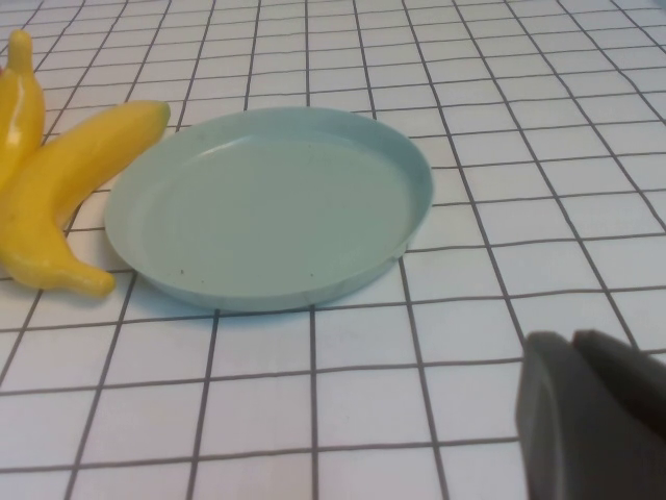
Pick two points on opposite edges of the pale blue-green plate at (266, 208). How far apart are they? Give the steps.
Actual size ≈ 18.1 cm
Edges: (105, 217), (430, 201)
Size in the image = √((430 - 105)² + (217 - 201)²) = 325 px
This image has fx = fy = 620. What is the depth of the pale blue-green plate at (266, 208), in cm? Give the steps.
Depth = focal length × actual size / size in the image = 620 × 18.1 / 325 = 34.5 cm
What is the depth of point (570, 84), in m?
0.488
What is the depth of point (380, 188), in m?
0.383
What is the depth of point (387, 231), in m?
0.352
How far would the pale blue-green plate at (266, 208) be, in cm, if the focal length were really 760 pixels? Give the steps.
Depth = focal length × actual size / size in the image = 760 × 18.1 / 325 = 42.3 cm
